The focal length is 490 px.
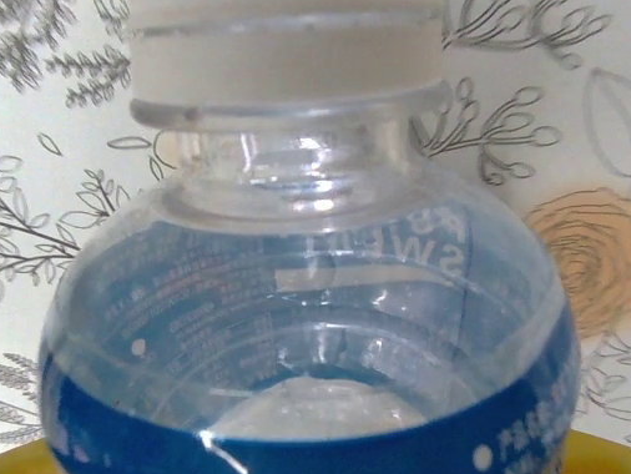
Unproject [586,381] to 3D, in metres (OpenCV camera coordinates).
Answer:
(0.072, 0.038, 0.128)

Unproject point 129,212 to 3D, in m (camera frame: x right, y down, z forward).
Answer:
(-0.043, -0.006, 0.111)

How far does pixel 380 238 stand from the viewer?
0.350 ft

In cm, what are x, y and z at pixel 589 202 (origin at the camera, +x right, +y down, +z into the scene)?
(6.2, -0.8, 11.0)

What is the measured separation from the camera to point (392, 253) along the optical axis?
0.11 m

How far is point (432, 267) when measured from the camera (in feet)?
0.35

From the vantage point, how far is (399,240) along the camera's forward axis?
10.7cm

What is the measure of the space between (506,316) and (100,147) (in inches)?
3.89

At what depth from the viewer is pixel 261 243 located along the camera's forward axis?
10.6cm

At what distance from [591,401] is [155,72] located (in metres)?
0.14

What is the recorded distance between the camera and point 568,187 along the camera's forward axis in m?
0.11

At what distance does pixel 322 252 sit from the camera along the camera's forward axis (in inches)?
4.17

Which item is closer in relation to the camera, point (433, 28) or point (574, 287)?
point (433, 28)

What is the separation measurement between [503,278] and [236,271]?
0.06 m

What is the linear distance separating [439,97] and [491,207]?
0.090ft

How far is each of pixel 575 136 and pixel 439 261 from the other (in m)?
0.04

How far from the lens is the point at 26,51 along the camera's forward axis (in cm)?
9.9

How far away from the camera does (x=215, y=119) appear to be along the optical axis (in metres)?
0.10

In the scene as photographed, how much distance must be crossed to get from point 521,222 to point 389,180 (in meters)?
0.03
